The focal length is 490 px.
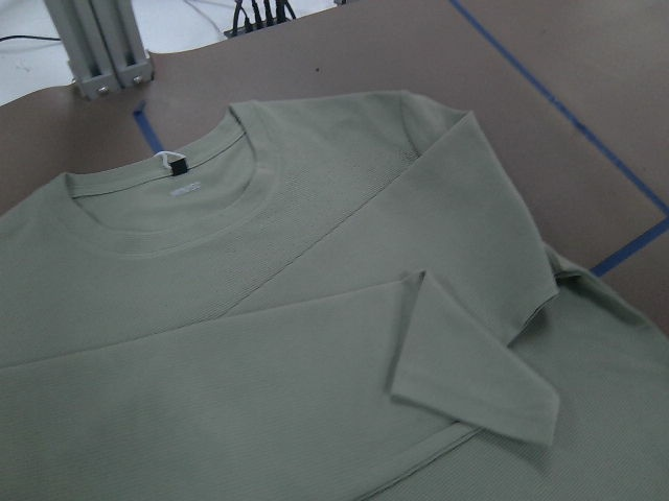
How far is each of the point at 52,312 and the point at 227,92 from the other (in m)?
0.257

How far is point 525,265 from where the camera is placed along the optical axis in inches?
16.74

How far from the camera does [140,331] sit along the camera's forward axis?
1.179 ft

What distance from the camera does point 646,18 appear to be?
624 millimetres

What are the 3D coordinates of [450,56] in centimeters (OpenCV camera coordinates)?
(12.8, -21.9, 54.2)

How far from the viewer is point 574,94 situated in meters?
0.537

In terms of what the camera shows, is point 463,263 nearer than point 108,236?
No

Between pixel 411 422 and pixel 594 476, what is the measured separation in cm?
13.7

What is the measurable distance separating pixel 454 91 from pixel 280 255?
270 millimetres

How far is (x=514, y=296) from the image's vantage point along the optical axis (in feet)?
1.343

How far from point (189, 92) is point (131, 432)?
31.3 centimetres

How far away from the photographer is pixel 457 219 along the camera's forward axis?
438 millimetres

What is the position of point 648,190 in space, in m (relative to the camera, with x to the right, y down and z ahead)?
(0.313, -0.063, 0.483)

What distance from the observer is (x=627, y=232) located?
45.6 cm

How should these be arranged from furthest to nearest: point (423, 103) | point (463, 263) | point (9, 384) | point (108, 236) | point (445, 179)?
1. point (423, 103)
2. point (445, 179)
3. point (463, 263)
4. point (108, 236)
5. point (9, 384)

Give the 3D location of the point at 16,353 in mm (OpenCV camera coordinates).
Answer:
(-225, 71, 342)

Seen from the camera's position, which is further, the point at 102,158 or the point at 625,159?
the point at 625,159

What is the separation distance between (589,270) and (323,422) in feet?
0.890

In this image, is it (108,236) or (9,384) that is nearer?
(9,384)

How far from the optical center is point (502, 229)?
44.0 centimetres

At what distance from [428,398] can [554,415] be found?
0.098m

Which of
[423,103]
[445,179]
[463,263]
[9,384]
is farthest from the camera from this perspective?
[423,103]

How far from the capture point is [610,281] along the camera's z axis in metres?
0.429
